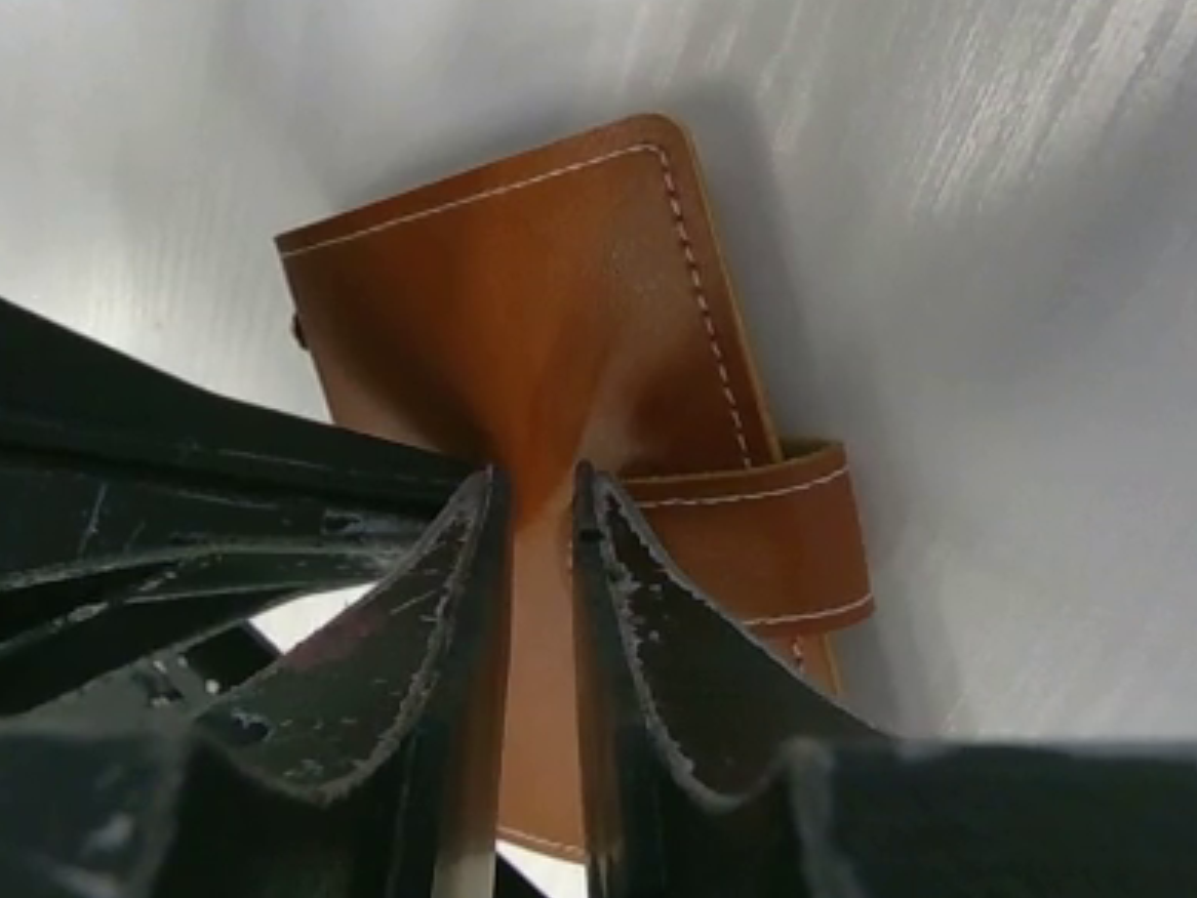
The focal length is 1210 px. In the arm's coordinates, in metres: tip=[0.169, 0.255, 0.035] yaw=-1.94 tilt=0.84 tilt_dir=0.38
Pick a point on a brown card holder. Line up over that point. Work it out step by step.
Brown card holder: at (527, 315)
Where the gripper would land: (657, 434)
Error right in the image ≈ -0.011 m
Error up in the image ≈ 0.019 m
Image right, in the arm's axes = (cos(yaw), sin(yaw)) = (cos(-1.94), sin(-1.94)) = (-0.361, -0.933)
Image up, in the arm's axes = (-sin(yaw), cos(yaw)) = (0.933, -0.361)
Move = error right × image right + error up × image up = -0.011 × (-0.361, -0.933) + 0.019 × (0.933, -0.361) = (0.022, 0.003) m
Goal = tip + move = (0.169, 0.255) + (0.022, 0.003) = (0.191, 0.258) m
Distance to move = √(0.022² + 0.003²) = 0.022 m
Lined up before the move (within 0.02 m)? 0.022 ≥ 0.02, so no
